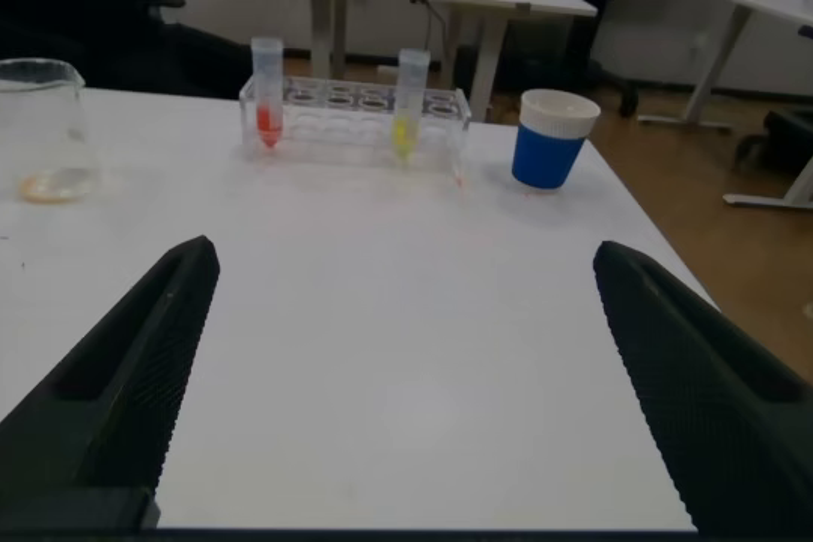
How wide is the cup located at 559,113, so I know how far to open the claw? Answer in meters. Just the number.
0.064
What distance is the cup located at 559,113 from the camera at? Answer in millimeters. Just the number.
470
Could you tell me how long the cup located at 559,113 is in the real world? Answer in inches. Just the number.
3.9
